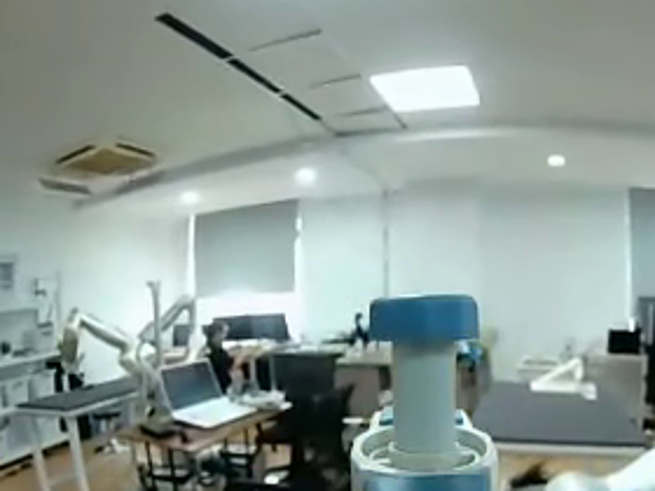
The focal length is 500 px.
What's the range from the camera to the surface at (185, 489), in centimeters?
around 236.3 cm
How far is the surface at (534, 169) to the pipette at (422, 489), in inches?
around 193.3 in
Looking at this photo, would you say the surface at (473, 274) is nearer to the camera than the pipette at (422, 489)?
nope
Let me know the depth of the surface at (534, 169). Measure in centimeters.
around 450.7 cm
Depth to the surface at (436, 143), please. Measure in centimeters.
around 396.7 cm
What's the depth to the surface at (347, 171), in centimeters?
around 484.4 cm
